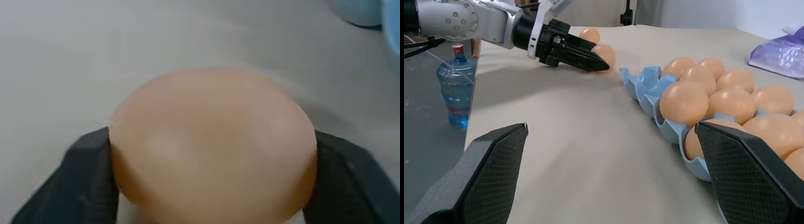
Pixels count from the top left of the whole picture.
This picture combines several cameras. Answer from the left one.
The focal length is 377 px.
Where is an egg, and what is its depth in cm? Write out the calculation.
Location: (214, 152)
Opposite edges: (112, 153), (316, 153)
Span in the image = 316 − 112 = 204 px
Real span ≈ 4.6 cm
Distance from the camera = focal length × real span ÷ span in the image = 377 × 4.6 ÷ 204 = 8.5 cm
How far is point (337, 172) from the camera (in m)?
0.076
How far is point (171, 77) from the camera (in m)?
0.097
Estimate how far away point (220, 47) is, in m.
0.159
